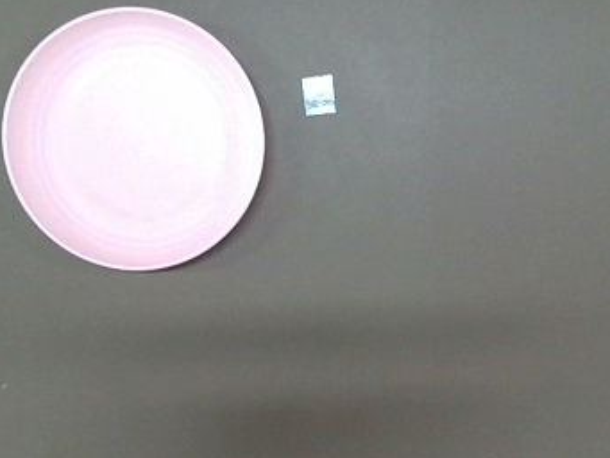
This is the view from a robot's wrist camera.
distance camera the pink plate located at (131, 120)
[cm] 54.0 centimetres
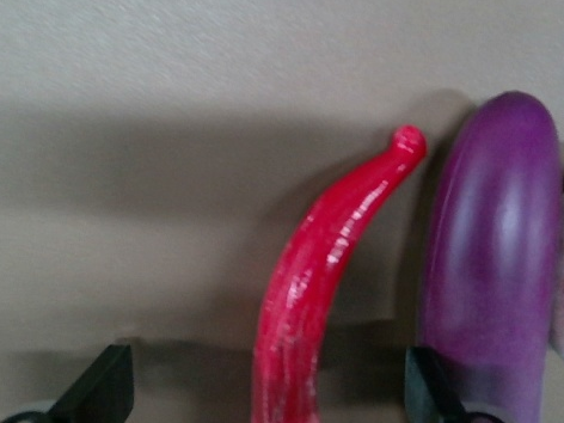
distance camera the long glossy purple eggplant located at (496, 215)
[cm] 12.4 centimetres
